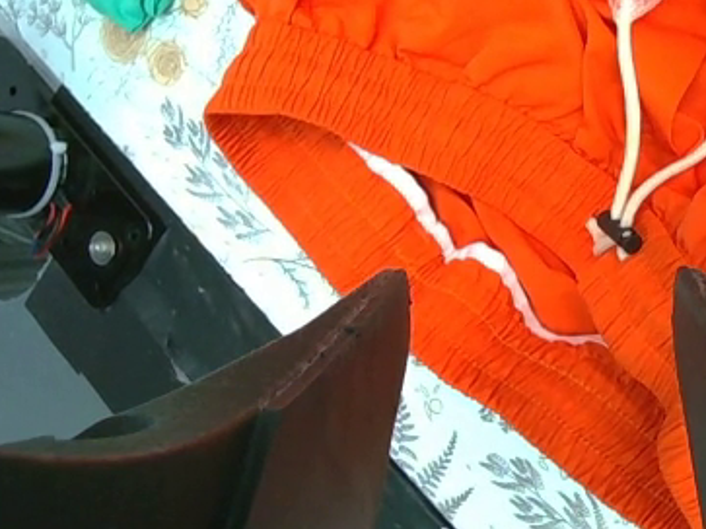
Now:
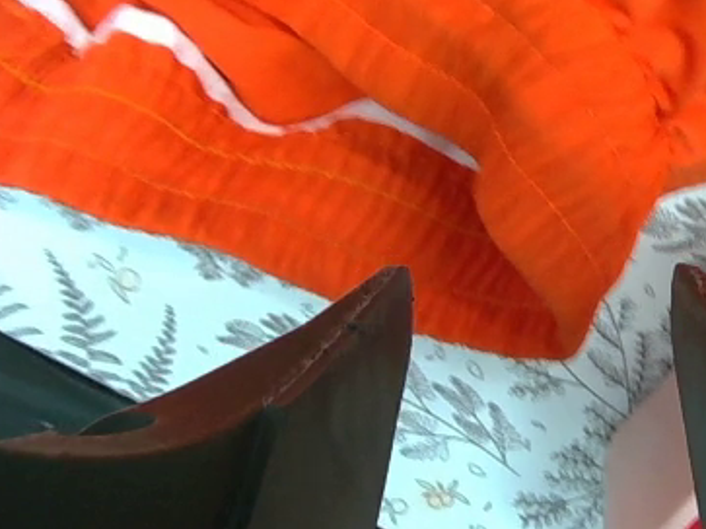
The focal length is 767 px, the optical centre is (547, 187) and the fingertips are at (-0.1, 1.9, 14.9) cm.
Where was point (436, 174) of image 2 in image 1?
[645, 400]
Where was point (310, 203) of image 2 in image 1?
[561, 398]
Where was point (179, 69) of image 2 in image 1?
[502, 287]
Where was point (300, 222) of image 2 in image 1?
[552, 409]
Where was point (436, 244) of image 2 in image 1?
[635, 448]
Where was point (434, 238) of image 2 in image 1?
[635, 443]
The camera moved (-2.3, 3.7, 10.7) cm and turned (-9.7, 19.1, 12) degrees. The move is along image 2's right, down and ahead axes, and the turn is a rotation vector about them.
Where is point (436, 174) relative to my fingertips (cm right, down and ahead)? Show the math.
In image 1: (645, 400)
Lens distortion: small
With the camera's turn undone = (645, 400) rotated by (9.7, -19.1, -12) degrees = (417, 268)
Shift in y = 268 - 174 = 94 px
Pixels from centre = 268 - 187 = 81 px
Depth = (focal length × move down - pixels from centre × move ahead) / shift = (767 × 3.7 - 81 × 10.7) / 94 = (2837.9 - 866.7) / 94 = 1971.2 / 94 = 21.0 cm
Right of the camera = (x - centre x) × depth / focal length = (436 - 547) × 21.0 / 767 = -3.0 cm
Down from the camera = (y - centre y) × depth / focal length = (174 - 187) × 21.0 / 767 = -0.4 cm
Offset = (right, down, depth) - fingertips = (-3.0, -0.4, 21.0) - (-0.1, 1.9, 14.9) = (-2.9, -2.3, 6.1) cm
Is that point where the fingertips would close? no
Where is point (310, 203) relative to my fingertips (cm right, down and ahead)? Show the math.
In image 1: (561, 398)
Lens distortion: small
With the camera's turn undone = (561, 398) rotated by (9.7, -19.1, -12) degrees = (334, 289)
Shift in y = 289 - 203 = 86 px
Pixels from centre = 289 - 187 = 102 px
Depth = (focal length × move down - pixels from centre × move ahead) / shift = (767 × 3.7 - 102 × 10.7) / 86 = (2837.9 - 1091.4) / 86 = 1746.5 / 86 = 20.3 cm
Right of the camera = (x - centre x) × depth / focal length = (310 - 547) × 20.3 / 767 = -6.3 cm
Down from the camera = (y - centre y) × depth / focal length = (203 - 187) × 20.3 / 767 = 0.4 cm
Offset = (right, down, depth) - fingertips = (-6.3, 0.4, 20.3) - (-0.1, 1.9, 14.9) = (-6.2, -1.5, 5.4) cm
Is that point where the fingertips would close? no
